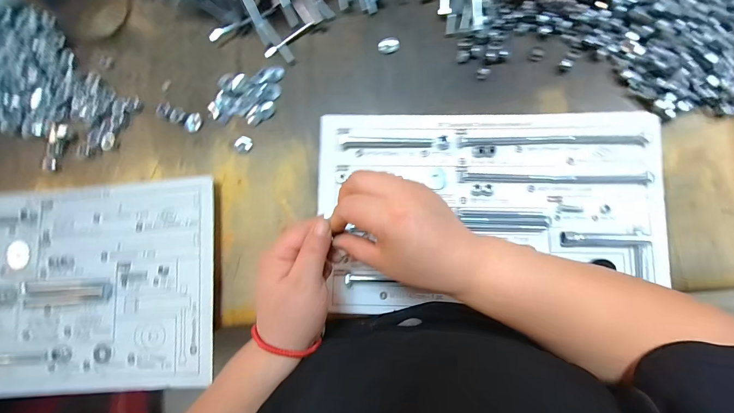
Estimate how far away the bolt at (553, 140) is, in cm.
36.3
